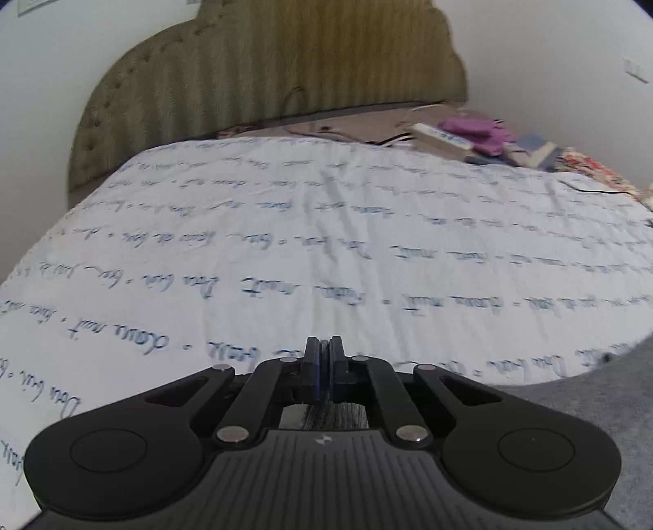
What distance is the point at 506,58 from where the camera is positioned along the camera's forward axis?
127.6 cm

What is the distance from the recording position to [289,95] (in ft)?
2.618

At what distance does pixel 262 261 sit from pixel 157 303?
10.0 centimetres

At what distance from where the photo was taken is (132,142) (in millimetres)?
560

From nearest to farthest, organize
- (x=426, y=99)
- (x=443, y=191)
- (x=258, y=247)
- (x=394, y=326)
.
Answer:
(x=394, y=326)
(x=258, y=247)
(x=443, y=191)
(x=426, y=99)

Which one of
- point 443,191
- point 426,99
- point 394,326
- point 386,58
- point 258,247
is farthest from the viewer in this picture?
point 426,99

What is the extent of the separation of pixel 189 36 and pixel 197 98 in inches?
6.72

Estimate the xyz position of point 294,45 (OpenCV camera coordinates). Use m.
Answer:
(-0.087, -0.663, 0.701)

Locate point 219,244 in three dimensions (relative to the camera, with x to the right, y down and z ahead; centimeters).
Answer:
(-10.3, -2.9, 28.7)

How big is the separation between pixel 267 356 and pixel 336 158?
13.83 inches

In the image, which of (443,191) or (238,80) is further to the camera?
(238,80)

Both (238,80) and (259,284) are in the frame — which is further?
(238,80)

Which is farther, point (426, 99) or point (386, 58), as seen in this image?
point (426, 99)

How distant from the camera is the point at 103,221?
301 mm

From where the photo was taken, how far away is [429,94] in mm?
1271

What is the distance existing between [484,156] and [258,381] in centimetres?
84.3

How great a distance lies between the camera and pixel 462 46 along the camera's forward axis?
4.287ft

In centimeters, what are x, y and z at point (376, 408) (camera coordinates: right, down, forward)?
(1.4, 3.6, 7.6)

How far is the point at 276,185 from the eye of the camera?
38.3 cm

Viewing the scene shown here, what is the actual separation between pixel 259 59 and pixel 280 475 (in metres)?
0.891

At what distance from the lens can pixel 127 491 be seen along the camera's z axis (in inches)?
1.45

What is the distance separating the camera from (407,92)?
45.53 inches

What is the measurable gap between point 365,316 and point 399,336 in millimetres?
30
